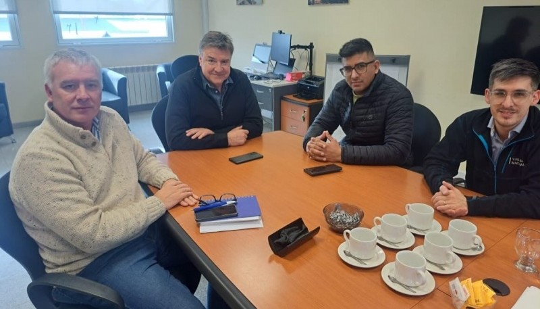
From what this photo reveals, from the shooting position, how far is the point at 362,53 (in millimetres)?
1911

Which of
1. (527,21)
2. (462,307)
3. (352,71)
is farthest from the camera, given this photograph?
(527,21)

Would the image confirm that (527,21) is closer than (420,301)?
No

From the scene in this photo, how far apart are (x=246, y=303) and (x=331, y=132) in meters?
1.47

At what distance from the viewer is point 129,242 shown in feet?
4.42

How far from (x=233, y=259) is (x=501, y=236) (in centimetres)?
86

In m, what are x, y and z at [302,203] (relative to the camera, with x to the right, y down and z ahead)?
(0.12, 0.18, 1.39)

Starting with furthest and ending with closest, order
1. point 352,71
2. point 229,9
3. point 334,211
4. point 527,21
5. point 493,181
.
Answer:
point 229,9
point 527,21
point 352,71
point 493,181
point 334,211

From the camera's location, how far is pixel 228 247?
113 cm

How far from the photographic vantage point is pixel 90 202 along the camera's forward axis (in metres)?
1.20

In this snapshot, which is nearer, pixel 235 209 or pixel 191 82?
pixel 235 209

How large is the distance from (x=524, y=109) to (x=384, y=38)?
2402mm

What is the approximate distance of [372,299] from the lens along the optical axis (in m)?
0.90

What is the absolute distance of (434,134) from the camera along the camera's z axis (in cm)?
206

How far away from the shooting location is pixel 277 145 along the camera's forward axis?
2105 millimetres

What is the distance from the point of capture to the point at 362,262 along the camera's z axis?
1018 millimetres

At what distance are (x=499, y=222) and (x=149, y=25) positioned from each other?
588 cm

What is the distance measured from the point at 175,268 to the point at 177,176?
39cm

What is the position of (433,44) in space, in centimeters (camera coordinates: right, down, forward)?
(143, -96, 321)

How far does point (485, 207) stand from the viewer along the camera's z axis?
1.28 meters

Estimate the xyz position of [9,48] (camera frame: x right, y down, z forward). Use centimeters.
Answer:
(-341, -139, 479)

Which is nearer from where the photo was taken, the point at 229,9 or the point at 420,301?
the point at 420,301

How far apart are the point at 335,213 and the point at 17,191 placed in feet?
3.27
